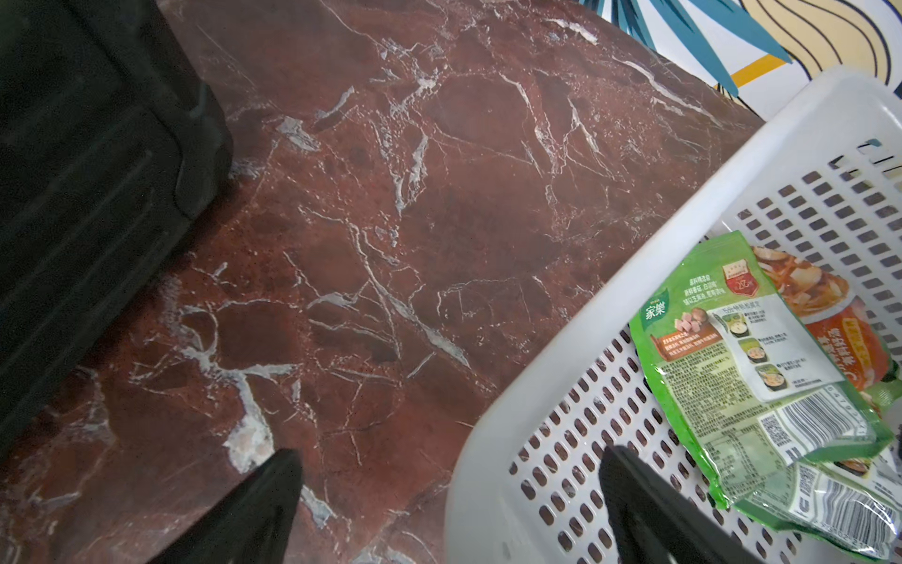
To centre the white basket near (806, 189) in the photo, should the white basket near (806, 189) be slid left or right, as seen from the camera?
Answer:
left
If you push the green packet near (759, 402) sideways from its right side, as seen from the camera, does it move toward the gripper or away from the gripper?
Answer:
toward the gripper
